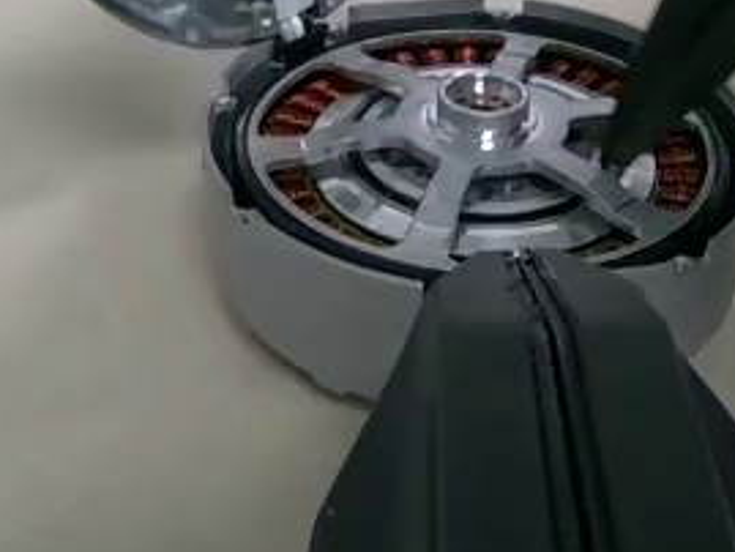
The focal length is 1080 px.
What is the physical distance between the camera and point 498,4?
27.4cm

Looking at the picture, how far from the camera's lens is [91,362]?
0.174 metres

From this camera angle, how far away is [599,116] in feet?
0.605

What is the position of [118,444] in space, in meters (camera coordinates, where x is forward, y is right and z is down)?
(0.160, -0.036, 0.024)

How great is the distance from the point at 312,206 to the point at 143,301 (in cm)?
3.7

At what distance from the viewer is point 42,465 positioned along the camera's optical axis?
0.157 m

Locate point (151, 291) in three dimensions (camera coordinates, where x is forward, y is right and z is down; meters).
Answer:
(0.188, -0.037, 0.002)

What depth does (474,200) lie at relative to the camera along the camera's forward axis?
0.547ft

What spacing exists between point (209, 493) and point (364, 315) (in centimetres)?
3.3

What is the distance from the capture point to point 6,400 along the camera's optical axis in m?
0.167

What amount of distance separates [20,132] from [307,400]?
0.096 m

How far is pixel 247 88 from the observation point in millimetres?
191

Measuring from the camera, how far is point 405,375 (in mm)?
77

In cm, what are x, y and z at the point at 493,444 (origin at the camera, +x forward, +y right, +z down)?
(6.7, 0.8, 1.0)

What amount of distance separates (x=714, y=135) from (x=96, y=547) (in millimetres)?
114

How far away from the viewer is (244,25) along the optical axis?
0.192 metres
